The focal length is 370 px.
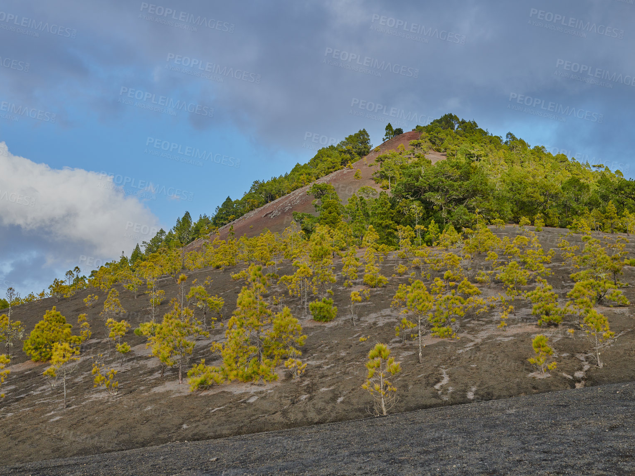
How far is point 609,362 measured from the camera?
62.3 ft

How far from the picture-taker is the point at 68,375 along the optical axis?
101ft

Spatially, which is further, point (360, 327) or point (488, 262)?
point (488, 262)

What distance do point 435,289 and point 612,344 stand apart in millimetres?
12735

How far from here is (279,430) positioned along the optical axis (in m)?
17.0

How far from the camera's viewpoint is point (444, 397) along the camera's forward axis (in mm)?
18192

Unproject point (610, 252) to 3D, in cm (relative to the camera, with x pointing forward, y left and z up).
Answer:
(4090, -3381, -166)

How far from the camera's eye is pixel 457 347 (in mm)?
24620

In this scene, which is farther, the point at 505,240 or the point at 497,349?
the point at 505,240

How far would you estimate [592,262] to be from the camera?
3219cm

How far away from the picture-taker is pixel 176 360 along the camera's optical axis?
1167 inches

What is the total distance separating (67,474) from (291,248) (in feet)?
163

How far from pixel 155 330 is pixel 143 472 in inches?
830

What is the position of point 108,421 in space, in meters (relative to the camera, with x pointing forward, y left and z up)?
(19.97, 11.11, -9.79)

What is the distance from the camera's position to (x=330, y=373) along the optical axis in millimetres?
23450

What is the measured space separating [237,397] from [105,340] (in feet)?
84.7

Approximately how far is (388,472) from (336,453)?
263cm

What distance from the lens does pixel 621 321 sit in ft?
79.8

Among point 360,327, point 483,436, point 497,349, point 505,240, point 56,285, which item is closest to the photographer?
point 483,436

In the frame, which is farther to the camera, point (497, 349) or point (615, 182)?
point (615, 182)

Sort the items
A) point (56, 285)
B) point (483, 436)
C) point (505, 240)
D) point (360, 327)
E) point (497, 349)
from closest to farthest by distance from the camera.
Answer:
1. point (483, 436)
2. point (497, 349)
3. point (360, 327)
4. point (505, 240)
5. point (56, 285)

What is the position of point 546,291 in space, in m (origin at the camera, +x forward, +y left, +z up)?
(26.24, -16.84, -3.94)

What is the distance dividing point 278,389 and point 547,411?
14.3 meters
